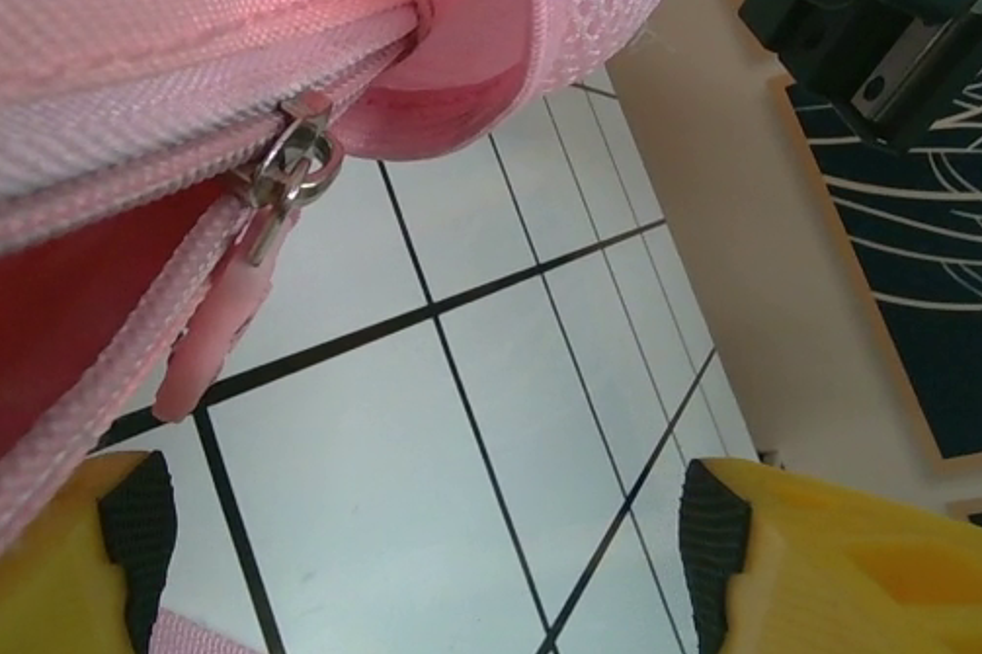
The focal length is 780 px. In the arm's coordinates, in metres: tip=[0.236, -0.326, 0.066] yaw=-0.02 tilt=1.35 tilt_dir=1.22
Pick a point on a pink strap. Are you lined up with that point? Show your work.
Pink strap: at (186, 647)
Spot straight below the gripper: (114, 570)
Error right in the picture ≈ 0.016 m
Error up in the picture ≈ -0.008 m
Picture right, in the arm's axes = (cos(yaw), sin(yaw)) = (cos(-0.02), sin(-0.02)) = (1.000, -0.020)
Picture up, in the arm's axes = (-sin(yaw), cos(yaw)) = (0.020, 1.000)
Move = error right × picture right + error up × picture up = 0.016 × (1.000, -0.020) + (-0.008) × (0.020, 1.000) = (0.016, -0.008) m
Target = tip + move = (0.236, -0.326) + (0.016, -0.008) = (0.252, -0.334) m
Distance to move = √(0.016² + (-0.008)²) = 0.018 m
Lined up (within 0.02 m)? 0.018 < 0.02, so yes
